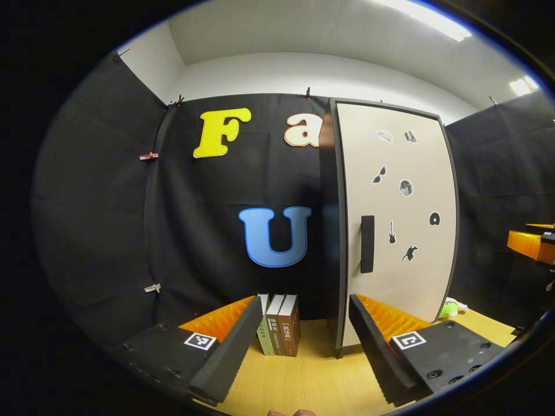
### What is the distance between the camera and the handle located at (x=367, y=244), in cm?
35.1 centimeters

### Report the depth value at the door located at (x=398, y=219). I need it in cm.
36.6 centimeters

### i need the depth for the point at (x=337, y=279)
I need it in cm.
42.3 centimeters

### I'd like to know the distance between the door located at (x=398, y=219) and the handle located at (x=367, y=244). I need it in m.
0.111 meters

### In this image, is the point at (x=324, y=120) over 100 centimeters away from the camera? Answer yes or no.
no

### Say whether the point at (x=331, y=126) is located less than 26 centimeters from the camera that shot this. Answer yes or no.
no

